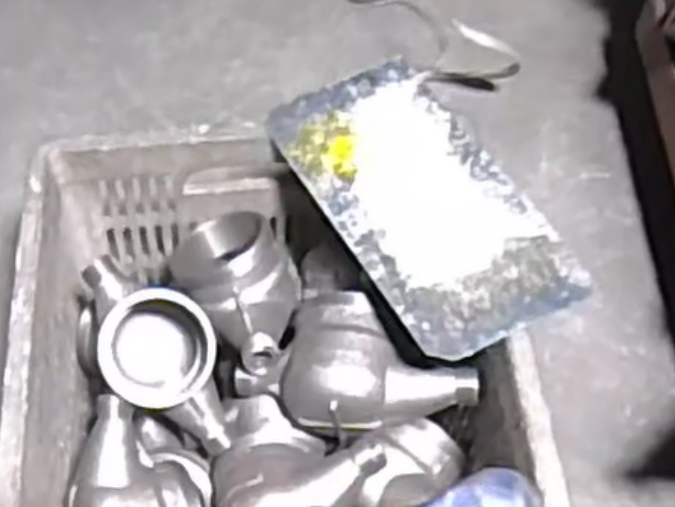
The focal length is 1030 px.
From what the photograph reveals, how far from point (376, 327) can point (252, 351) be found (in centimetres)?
8.5

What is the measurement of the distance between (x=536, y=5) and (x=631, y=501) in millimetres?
590

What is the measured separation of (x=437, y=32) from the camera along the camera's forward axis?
121.2cm

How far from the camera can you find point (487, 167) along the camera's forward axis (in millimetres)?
747

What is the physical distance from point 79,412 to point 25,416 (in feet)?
0.543

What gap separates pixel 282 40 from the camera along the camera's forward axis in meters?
1.202

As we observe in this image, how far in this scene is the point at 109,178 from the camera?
76.4cm

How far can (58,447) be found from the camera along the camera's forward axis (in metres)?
0.705

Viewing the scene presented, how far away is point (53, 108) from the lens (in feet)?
3.699

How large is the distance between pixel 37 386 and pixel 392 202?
268 millimetres

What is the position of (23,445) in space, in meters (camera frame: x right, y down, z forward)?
(-0.191, 0.116, 0.602)

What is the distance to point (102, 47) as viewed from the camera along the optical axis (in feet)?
3.898

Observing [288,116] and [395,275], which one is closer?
[395,275]

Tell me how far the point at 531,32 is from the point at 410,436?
2.050ft

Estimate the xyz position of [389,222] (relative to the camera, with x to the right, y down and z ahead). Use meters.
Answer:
(0.031, -0.019, 0.714)

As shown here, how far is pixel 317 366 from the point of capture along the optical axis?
0.693 m

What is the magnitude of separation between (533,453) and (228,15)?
2.512ft

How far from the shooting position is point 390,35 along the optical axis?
1205mm

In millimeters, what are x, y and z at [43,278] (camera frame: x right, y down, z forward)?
(-200, 16, 684)
